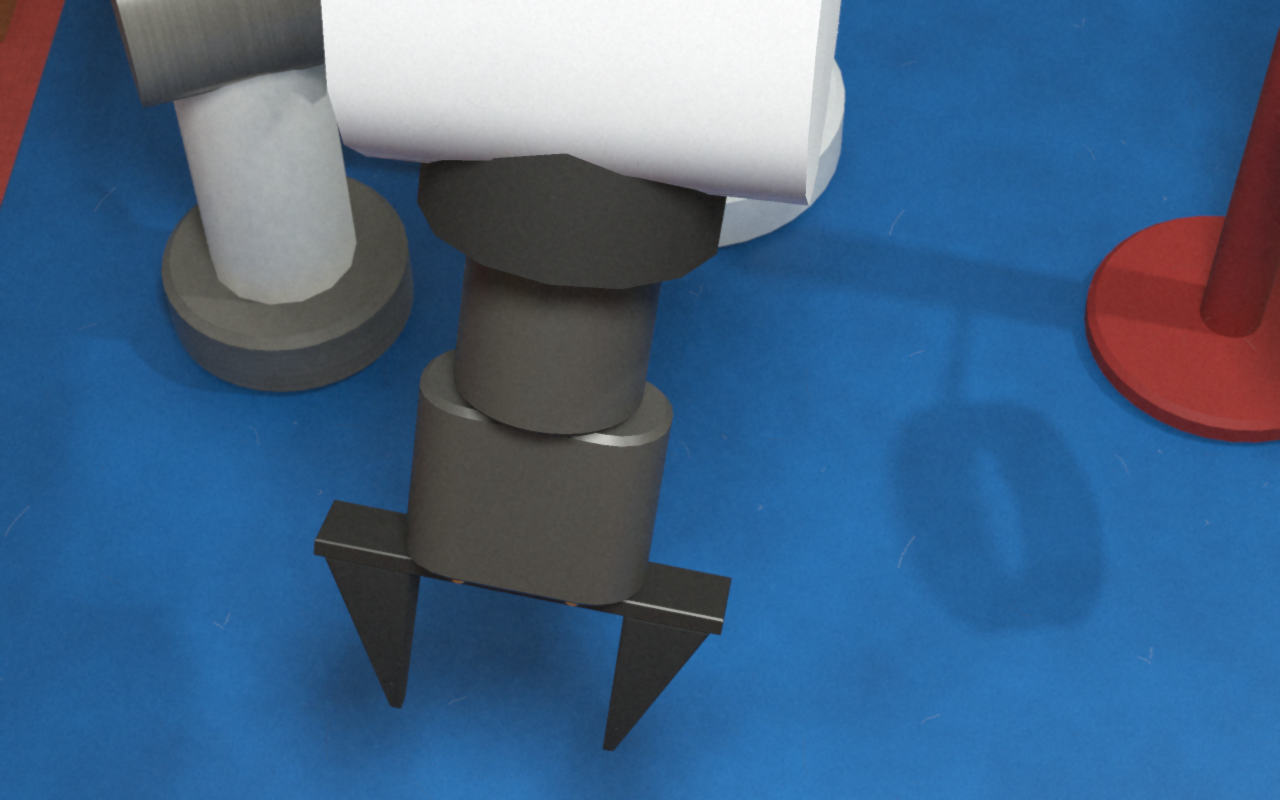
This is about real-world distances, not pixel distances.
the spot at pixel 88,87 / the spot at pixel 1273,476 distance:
0.571 metres
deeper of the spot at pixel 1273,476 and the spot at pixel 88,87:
the spot at pixel 88,87
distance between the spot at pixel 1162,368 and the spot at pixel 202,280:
0.403 metres
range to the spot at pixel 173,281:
0.940 metres
